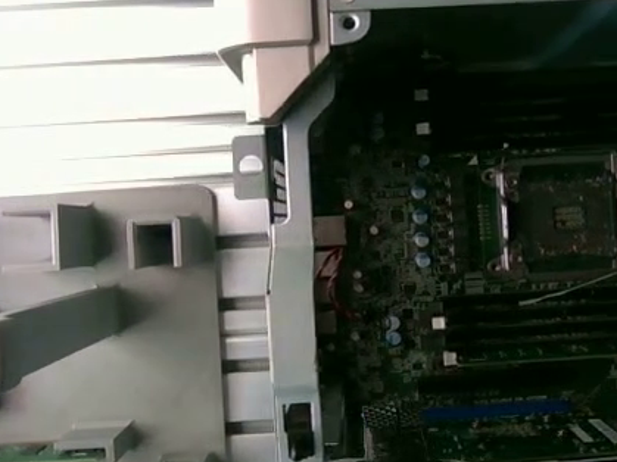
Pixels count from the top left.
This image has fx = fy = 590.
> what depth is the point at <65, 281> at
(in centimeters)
38.6
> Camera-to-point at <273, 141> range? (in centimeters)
22.6
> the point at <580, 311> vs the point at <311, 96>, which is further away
point at <580, 311>
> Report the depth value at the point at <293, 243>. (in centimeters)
22.4
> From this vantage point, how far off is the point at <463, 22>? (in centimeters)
24.3
